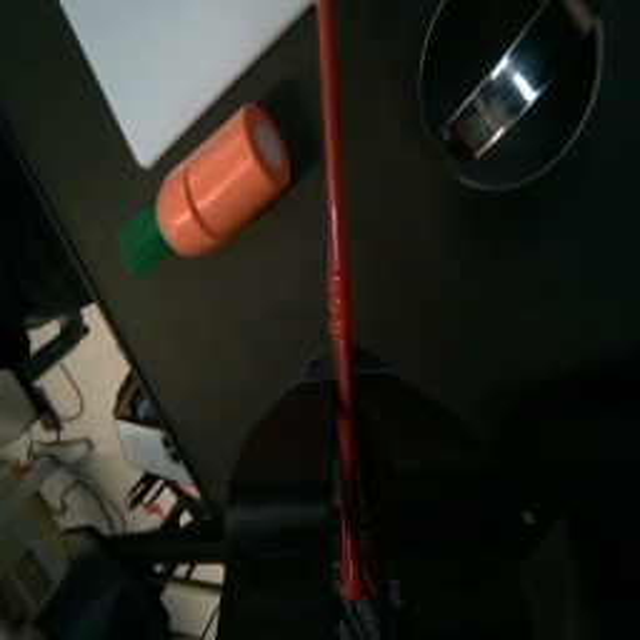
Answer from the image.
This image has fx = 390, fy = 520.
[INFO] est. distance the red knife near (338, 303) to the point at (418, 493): 44 millimeters
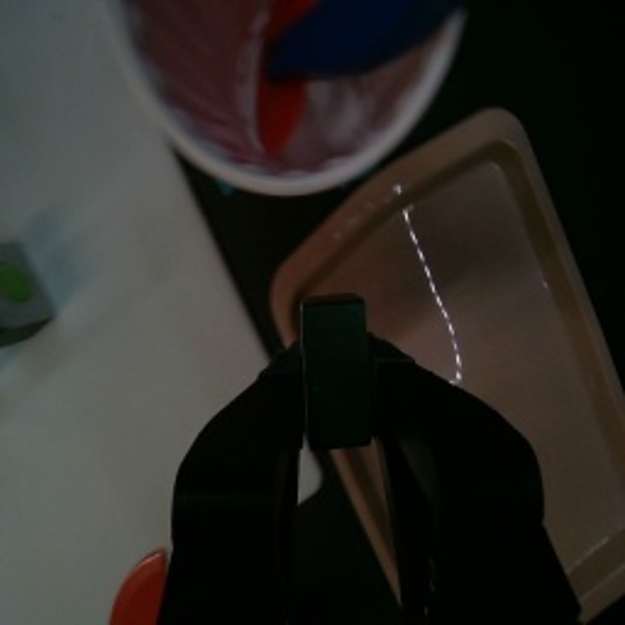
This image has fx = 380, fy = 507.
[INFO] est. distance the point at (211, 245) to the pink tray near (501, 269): 160 millimeters
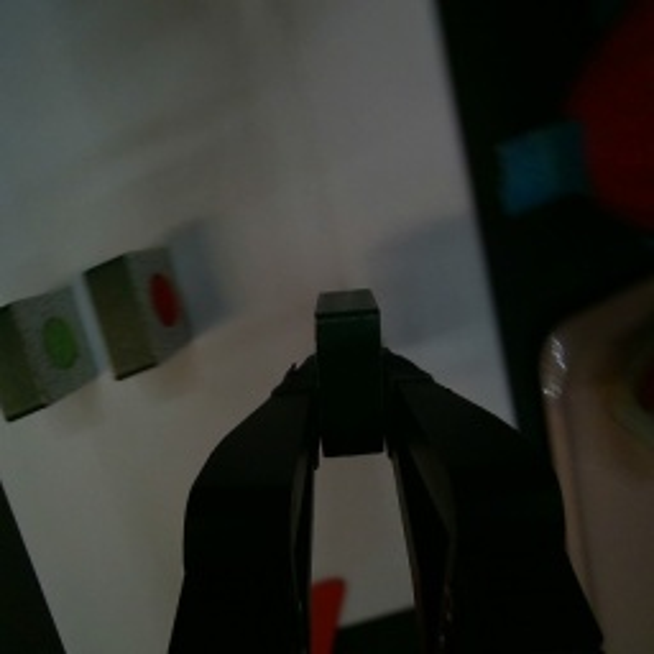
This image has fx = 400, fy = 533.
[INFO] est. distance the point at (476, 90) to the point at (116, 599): 273 millimeters
